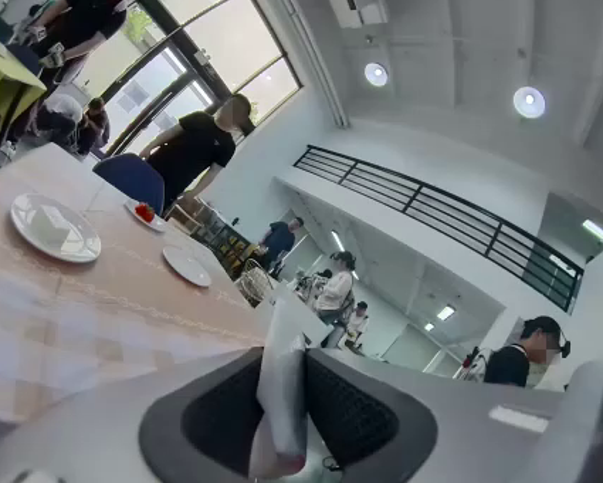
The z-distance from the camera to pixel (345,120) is 508 centimeters.
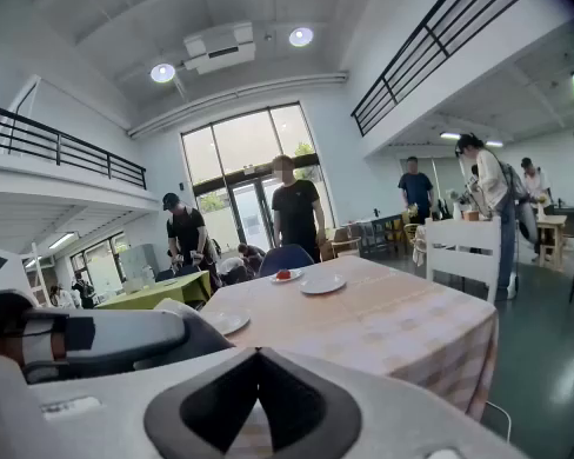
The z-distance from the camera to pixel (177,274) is 180 centimeters.
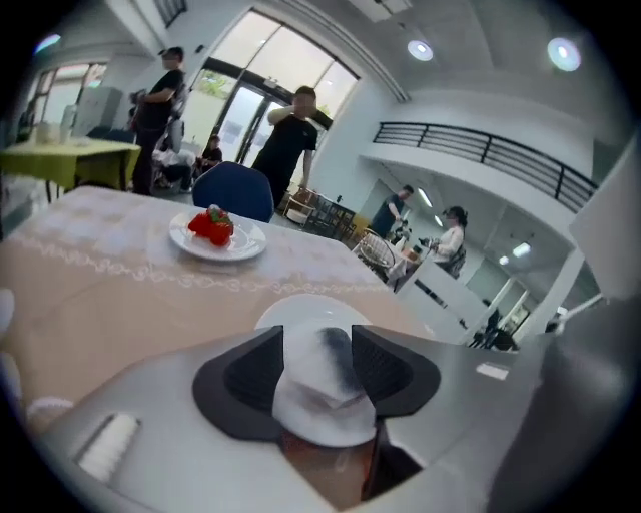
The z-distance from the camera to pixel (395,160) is 311 centimeters.
